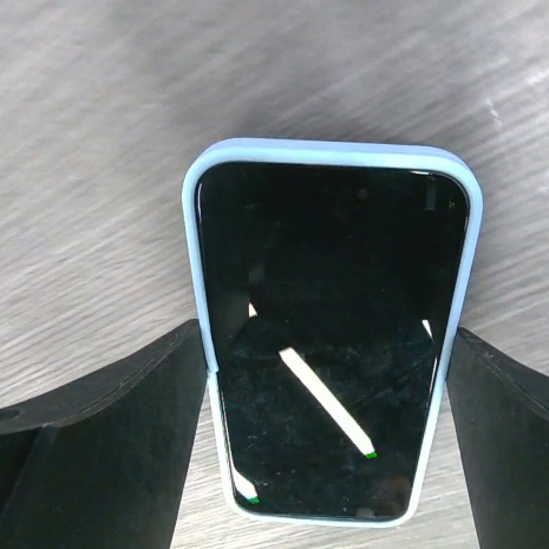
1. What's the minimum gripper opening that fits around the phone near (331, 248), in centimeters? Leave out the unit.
7.3
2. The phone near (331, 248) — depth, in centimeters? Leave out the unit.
12.0
